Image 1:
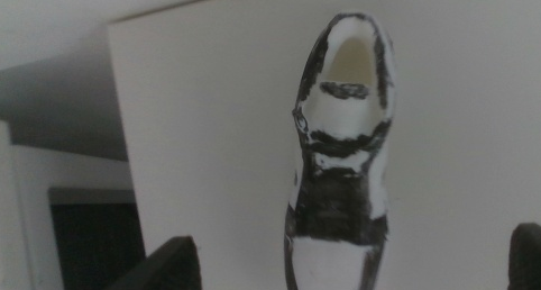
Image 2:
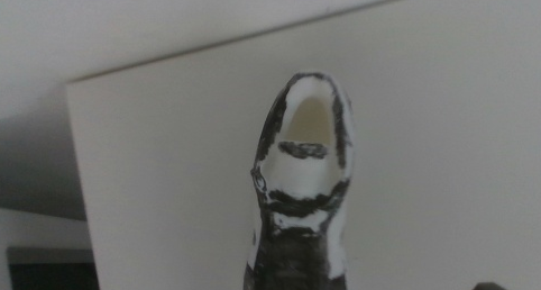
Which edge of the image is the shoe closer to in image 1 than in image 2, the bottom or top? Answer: Top
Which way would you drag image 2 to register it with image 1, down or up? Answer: Up
